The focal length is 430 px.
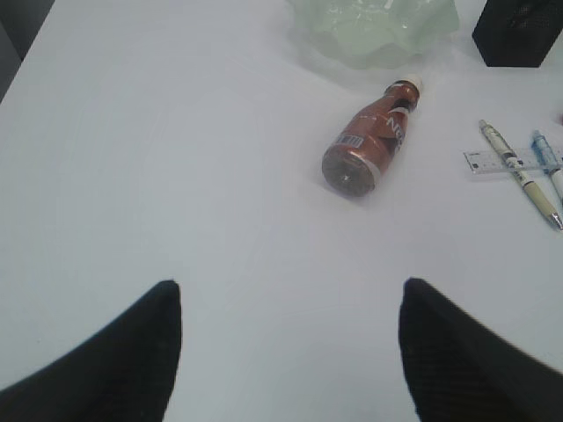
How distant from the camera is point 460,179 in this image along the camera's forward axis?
1.457 ft

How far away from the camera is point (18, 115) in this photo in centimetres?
47.3

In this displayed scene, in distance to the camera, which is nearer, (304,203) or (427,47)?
(304,203)

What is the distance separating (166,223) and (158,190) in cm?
4.1

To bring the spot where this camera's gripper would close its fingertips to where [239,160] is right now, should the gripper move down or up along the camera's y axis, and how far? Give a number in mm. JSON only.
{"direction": "up", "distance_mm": 69}

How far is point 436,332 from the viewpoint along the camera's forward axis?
9.3 cm

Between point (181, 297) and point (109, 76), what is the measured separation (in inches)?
11.99

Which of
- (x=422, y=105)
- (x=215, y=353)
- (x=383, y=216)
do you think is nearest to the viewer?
(x=215, y=353)

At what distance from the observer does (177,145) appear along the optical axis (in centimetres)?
45.8

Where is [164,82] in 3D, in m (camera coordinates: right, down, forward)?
(-0.140, -0.137, 0.519)

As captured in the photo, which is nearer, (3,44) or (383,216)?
(383,216)

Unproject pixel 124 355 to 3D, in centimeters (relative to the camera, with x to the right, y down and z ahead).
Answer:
(-3.0, 3.0, 8.3)

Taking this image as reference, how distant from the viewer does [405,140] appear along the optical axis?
0.476 m

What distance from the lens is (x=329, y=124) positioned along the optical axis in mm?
487

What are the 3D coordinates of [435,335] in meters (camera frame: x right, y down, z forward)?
(0.033, 0.030, 0.094)

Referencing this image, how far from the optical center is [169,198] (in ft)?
1.364

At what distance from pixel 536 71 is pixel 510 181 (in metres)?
0.208

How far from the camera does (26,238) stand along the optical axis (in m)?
0.383

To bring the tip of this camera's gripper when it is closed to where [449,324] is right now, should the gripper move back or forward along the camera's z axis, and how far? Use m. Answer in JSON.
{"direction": "back", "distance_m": 0.029}

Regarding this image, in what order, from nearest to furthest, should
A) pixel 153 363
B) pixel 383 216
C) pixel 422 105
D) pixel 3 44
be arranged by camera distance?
pixel 153 363
pixel 383 216
pixel 422 105
pixel 3 44

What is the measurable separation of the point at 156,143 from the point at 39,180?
0.115m

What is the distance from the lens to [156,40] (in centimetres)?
56.7

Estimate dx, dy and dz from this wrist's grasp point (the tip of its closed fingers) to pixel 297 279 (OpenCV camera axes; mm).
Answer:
(11, 39, 249)

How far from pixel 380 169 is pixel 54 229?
0.298 metres

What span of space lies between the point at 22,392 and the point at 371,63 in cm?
54.7

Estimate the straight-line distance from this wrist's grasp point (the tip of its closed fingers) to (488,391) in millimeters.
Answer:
58
